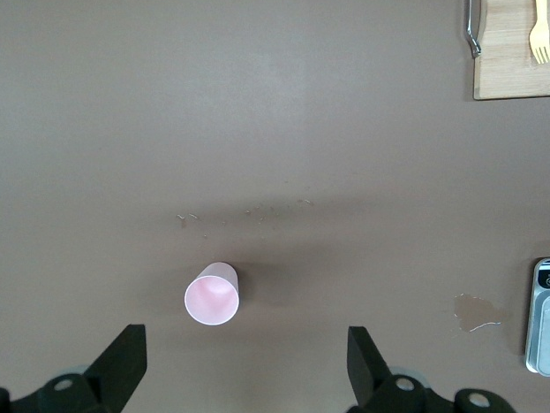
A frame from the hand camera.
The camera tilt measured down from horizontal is 79 deg.
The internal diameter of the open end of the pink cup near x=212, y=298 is 0.07 metres.
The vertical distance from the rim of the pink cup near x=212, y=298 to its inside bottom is 0.07 metres.
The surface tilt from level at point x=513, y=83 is 2 deg.
